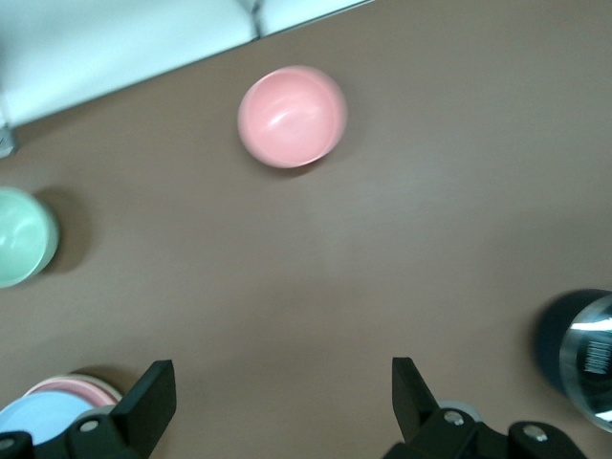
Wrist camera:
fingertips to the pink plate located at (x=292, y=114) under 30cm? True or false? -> False.
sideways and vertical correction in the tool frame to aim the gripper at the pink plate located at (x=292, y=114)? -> Left: 0.9cm, up: 18.6cm.
